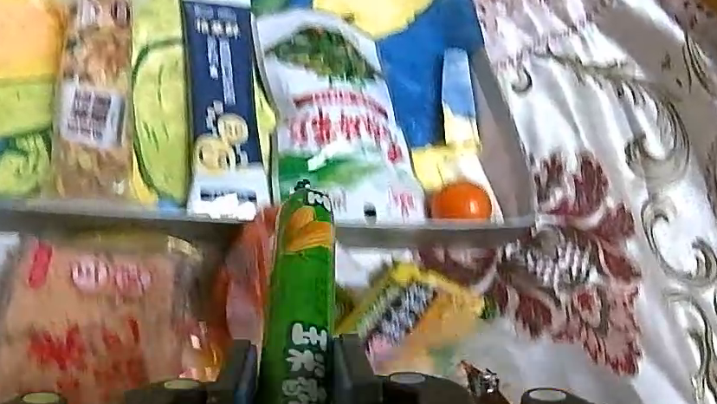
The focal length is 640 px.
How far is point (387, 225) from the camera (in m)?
0.314
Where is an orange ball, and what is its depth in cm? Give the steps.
Pixel: (461, 198)
Opposite edges: (430, 200), (490, 200)
Size in pixels = 490 − 430 = 60 px
Physical size ≈ 3.4 cm
Depth = focal length × physical size ÷ size in pixels = 640 × 3.4 ÷ 60 = 36.3 cm
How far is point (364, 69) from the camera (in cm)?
38.7
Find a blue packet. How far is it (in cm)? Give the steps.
Pixel: (225, 110)
Opposite edges: (190, 103), (257, 101)
Size in pixels = √((257 − 190)² + (103 − 101)²) = 67 px
Physical size ≈ 3.8 cm
Depth = focal length × physical size ÷ size in pixels = 640 × 3.8 ÷ 67 = 36.3 cm
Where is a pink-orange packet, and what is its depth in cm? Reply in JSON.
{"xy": [91, 318], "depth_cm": 24.0}
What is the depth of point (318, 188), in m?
0.333
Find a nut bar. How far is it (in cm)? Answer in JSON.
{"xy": [95, 101], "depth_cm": 29.6}
